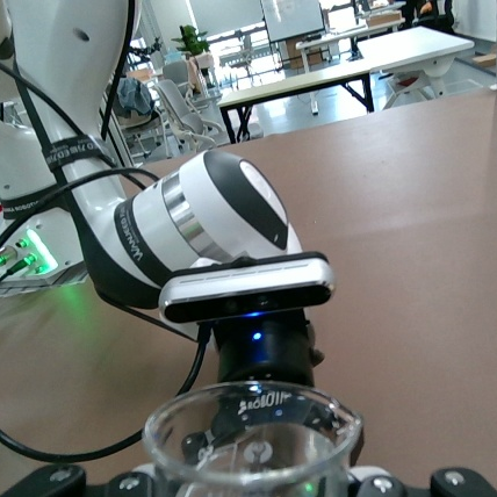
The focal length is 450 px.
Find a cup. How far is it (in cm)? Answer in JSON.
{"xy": [251, 455], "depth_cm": 13.5}
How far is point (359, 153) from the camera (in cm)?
102.1
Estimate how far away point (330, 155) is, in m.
1.063
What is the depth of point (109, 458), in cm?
41.1
